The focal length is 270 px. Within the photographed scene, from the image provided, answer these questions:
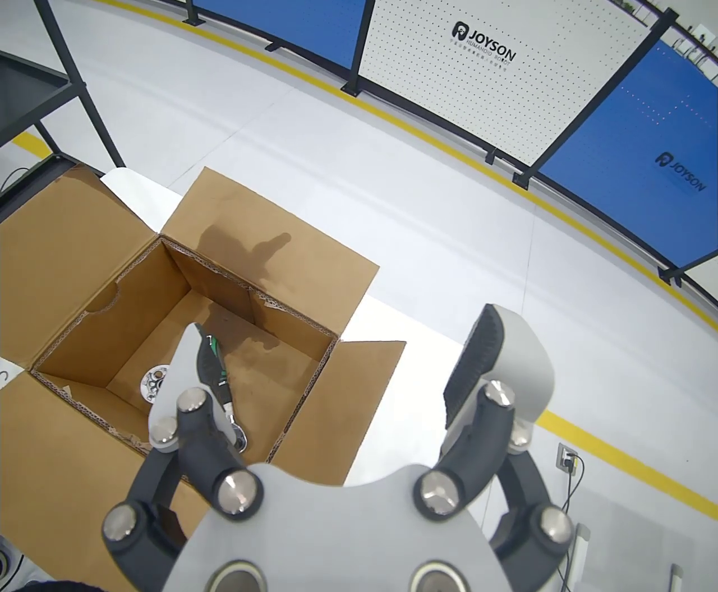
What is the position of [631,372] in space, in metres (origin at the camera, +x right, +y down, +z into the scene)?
(1.712, 0.499, 1.497)

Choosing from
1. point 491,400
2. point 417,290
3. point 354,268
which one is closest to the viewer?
point 491,400

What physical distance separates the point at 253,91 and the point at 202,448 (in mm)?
2353

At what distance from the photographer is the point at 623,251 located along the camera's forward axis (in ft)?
6.487

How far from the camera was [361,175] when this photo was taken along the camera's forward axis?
5.612 feet

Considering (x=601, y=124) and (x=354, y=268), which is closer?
(x=354, y=268)

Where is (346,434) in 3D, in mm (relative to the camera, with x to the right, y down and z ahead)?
(-3, 132, 243)

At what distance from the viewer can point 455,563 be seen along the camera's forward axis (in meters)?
0.047

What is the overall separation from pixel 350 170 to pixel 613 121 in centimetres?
169.3

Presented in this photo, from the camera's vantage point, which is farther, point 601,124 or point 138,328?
point 601,124

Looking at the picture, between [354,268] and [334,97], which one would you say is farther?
[334,97]

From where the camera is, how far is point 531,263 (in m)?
1.707

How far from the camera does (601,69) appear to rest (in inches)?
53.68

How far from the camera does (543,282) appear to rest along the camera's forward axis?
165.0 centimetres

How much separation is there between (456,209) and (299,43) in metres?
1.780

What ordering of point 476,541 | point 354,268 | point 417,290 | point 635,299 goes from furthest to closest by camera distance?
point 635,299, point 417,290, point 354,268, point 476,541

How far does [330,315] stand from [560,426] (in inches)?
59.31

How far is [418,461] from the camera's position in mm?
470

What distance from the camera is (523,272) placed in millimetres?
1648

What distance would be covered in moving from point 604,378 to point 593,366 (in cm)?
8.8

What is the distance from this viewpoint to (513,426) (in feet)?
0.229

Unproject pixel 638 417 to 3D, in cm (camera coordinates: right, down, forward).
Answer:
(162.4, 71.8, 136.4)

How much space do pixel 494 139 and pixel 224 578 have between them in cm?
254.3
